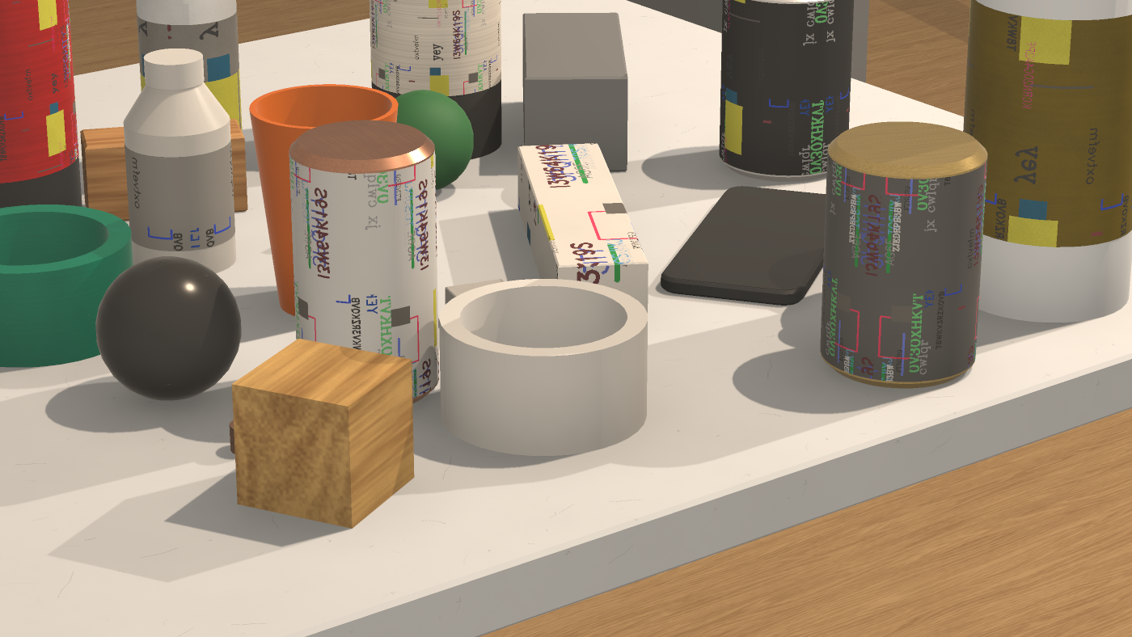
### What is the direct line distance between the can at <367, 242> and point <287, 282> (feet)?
0.5

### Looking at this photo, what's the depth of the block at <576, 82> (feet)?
5.2

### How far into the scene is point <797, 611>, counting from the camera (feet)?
8.4

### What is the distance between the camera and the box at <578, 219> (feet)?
4.7

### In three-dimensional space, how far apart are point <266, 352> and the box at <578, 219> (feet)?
0.6

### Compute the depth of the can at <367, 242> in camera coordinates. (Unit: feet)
4.1

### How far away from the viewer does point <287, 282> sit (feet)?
4.6

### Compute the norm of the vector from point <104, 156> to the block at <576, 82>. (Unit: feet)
0.9

